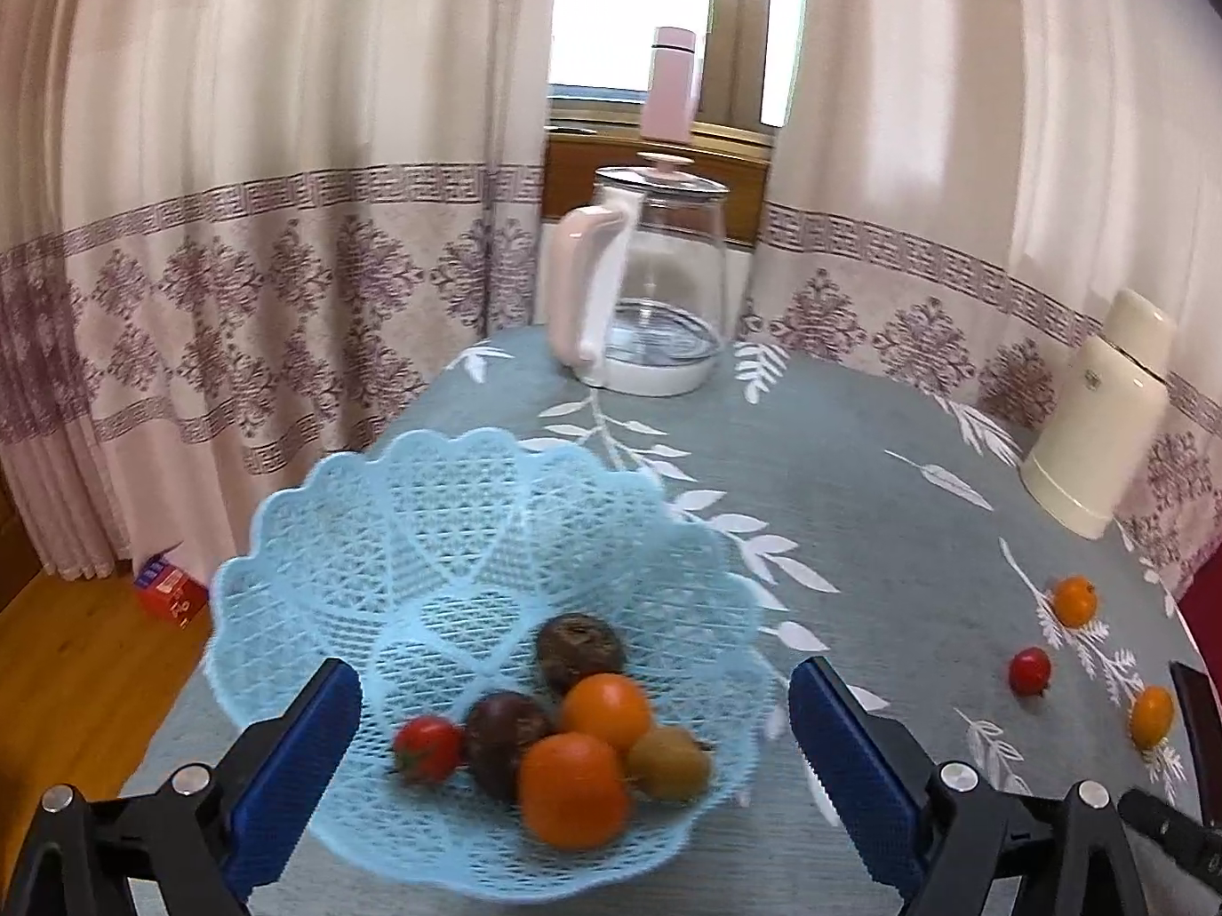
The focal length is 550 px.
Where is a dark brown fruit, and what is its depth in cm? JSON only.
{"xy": [578, 646], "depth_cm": 22.1}
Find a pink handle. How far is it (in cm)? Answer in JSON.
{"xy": [587, 229], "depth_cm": 35.5}
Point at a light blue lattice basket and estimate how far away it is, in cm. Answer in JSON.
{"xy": [420, 561], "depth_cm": 26.1}
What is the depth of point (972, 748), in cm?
20.7
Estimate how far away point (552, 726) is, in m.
0.19
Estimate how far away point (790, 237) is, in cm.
50.2
